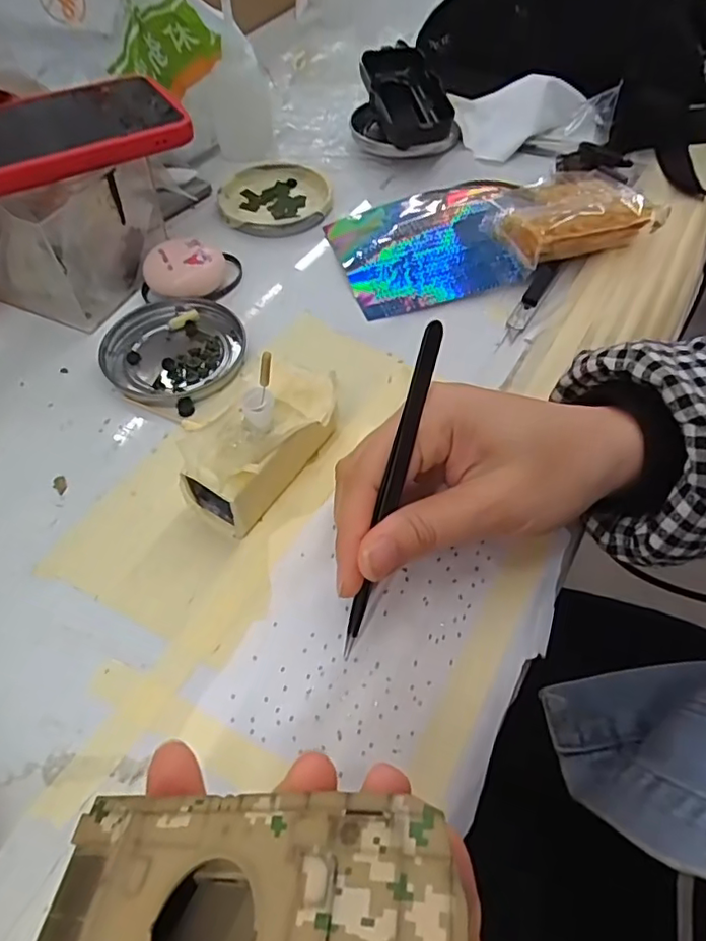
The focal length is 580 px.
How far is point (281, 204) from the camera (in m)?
0.42
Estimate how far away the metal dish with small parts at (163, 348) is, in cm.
33.3
